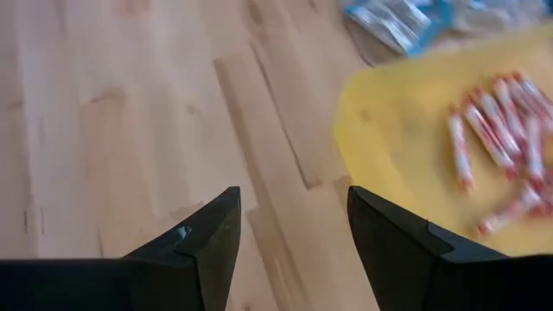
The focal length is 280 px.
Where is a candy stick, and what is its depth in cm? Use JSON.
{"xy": [463, 168], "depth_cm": 25.5}
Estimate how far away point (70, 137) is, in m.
0.250
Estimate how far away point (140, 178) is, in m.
0.244
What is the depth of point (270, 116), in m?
0.271
